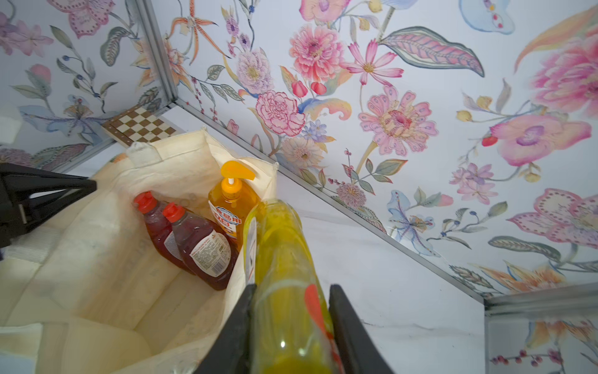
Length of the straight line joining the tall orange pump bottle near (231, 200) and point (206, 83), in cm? 46.4 centimetres.
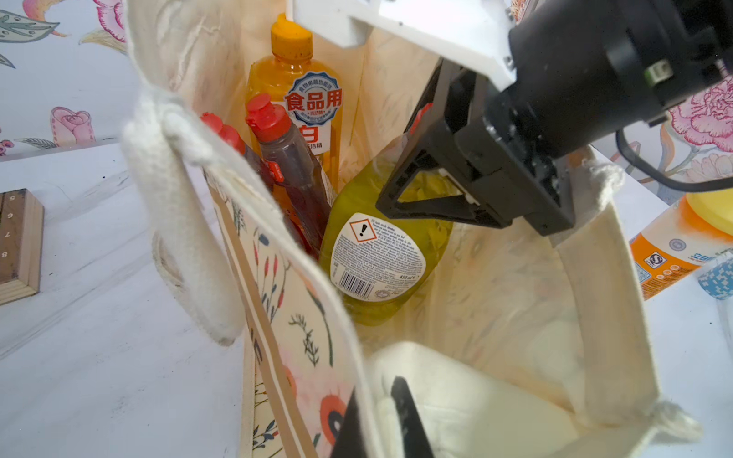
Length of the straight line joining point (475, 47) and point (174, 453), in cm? 34.9 centimetres.
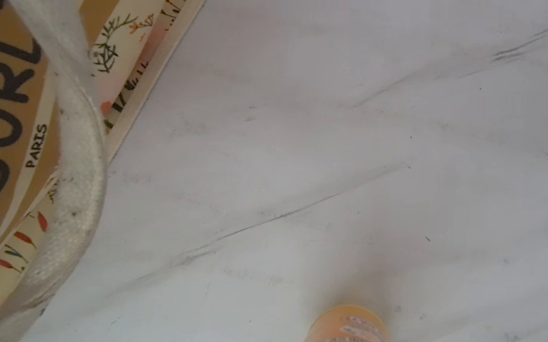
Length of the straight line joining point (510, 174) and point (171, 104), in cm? 23.8 centimetres.
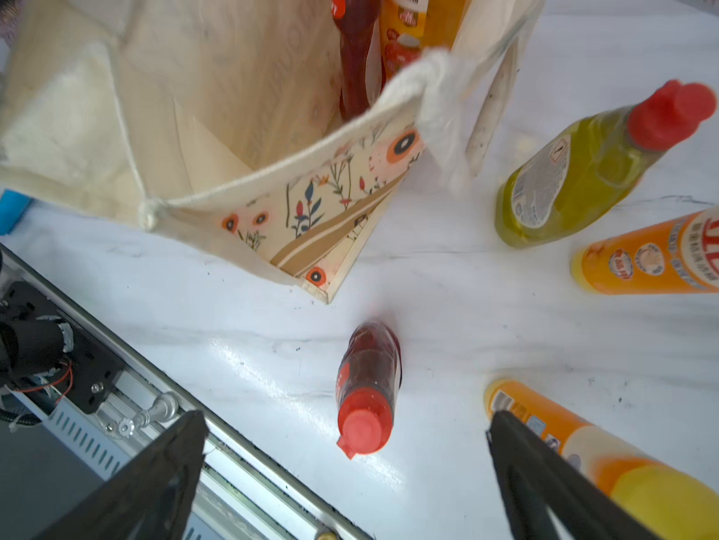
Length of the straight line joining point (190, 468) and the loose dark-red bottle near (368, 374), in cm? 12.2 centimetres.
